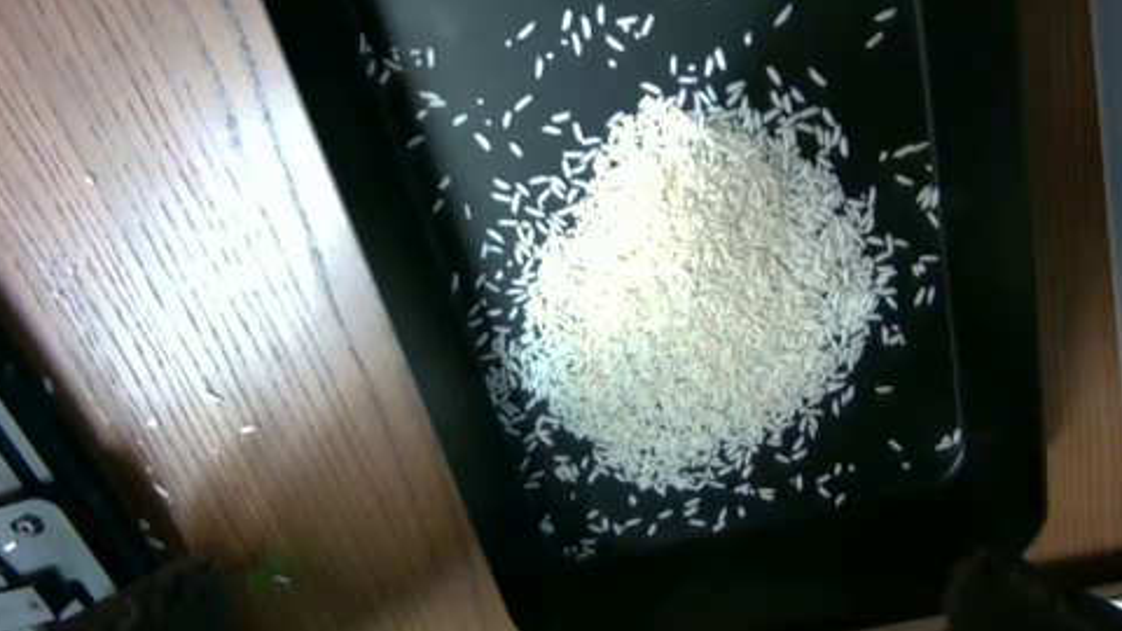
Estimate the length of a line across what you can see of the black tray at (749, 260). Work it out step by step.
Physical span ≈ 20.0 cm
Opposite edges: (378, 280), (1029, 245)
Apparent span = √((1029 − 378)² + (280 − 245)²) = 652 px
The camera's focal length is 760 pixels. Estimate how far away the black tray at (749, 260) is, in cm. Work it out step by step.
Distance = focal length × physical span ÷ apparent span = 760 × 20.0 ÷ 652 = 23.3 cm
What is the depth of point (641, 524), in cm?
30.2
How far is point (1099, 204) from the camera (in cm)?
25.0
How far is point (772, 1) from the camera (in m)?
0.23
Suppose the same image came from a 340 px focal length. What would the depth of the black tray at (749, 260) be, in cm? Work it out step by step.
Distance = focal length × physical span ÷ apparent span = 340 × 20.0 ÷ 652 = 10.4 cm
